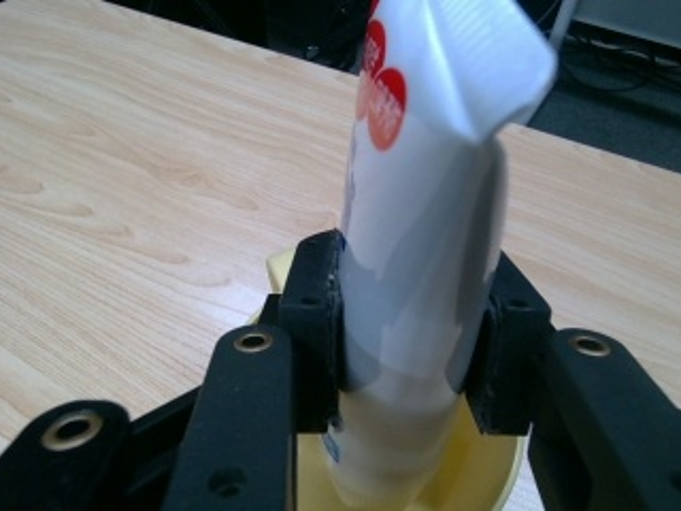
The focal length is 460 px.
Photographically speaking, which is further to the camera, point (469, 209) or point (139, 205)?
point (139, 205)

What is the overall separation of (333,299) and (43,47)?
1.701 ft

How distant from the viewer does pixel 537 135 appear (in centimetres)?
35.8

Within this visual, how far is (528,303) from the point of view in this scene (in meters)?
0.08

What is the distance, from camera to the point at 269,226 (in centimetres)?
30.4

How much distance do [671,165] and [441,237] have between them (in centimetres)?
152.9

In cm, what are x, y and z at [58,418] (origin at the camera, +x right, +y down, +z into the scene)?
(-3.7, 2.1, 6.1)

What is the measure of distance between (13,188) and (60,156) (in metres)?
0.04

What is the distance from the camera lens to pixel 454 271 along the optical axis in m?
0.06

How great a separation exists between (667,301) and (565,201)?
0.294ft

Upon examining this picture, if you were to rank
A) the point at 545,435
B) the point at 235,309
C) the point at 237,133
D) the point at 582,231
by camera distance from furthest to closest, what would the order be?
1. the point at 237,133
2. the point at 582,231
3. the point at 235,309
4. the point at 545,435

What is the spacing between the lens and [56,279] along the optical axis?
0.28 metres

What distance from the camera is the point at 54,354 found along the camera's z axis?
0.824 ft

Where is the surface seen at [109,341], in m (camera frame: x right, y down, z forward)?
(-0.125, 0.047, 0.255)

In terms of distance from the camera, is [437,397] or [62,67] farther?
[62,67]

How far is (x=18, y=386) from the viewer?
0.789 ft

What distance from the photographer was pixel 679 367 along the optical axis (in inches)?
9.26
